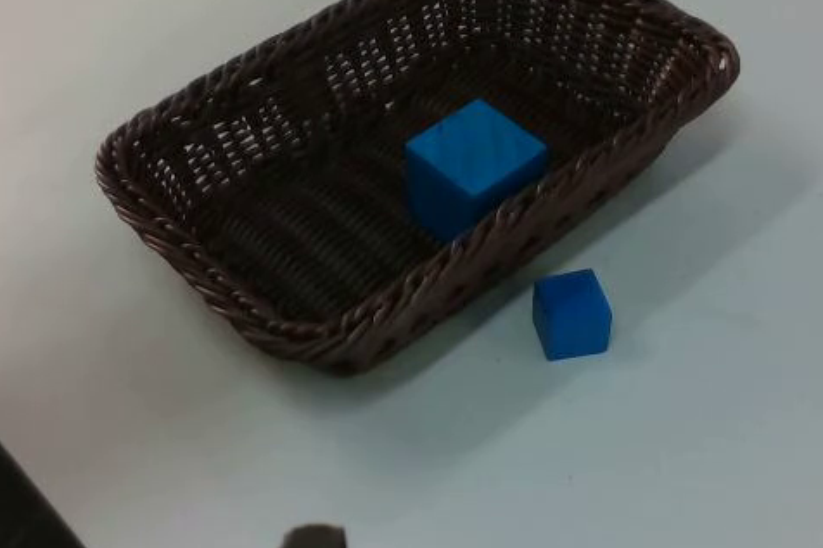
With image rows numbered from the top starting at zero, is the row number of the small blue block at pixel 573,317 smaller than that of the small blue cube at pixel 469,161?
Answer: No.
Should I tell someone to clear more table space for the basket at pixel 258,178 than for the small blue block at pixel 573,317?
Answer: Yes.
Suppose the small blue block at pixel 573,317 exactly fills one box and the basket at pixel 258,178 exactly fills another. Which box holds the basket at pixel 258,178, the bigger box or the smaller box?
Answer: The bigger box.
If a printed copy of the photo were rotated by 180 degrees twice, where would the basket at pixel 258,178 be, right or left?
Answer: Left.
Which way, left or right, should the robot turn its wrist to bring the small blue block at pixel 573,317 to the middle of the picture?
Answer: Right.
